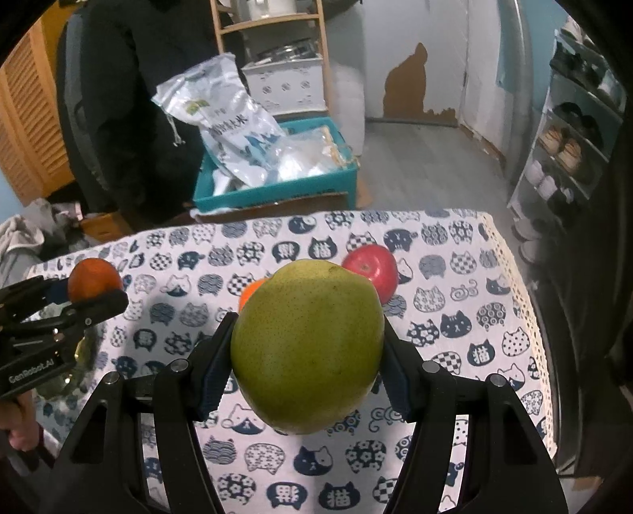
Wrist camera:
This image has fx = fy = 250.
How far does the camera sit from the surface at column 417, row 153? Give it in cm. Answer in JSON. Answer: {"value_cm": 115.4}
Checking: how far is the surface at column 253, row 464 from my camera right now? Give it in cm. Answer in JSON. Answer: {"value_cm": 18.0}
which one closer to camera, the green mango at column 307, row 349 or the surface at column 378, row 178? Answer in JSON. Answer: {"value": "green mango at column 307, row 349"}
For this image, determine the depth of the surface at column 375, row 225. Give it in cm. Answer in JSON. Answer: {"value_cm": 33.3}
Please estimate how far the green mango at column 307, row 349 lies from the surface at column 375, row 225. Give it in cm. Answer in JSON. Answer: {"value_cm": 27.9}
Depth to the surface at column 309, row 275, please. Give it in cm. Answer in JSON. Answer: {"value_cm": 9.3}
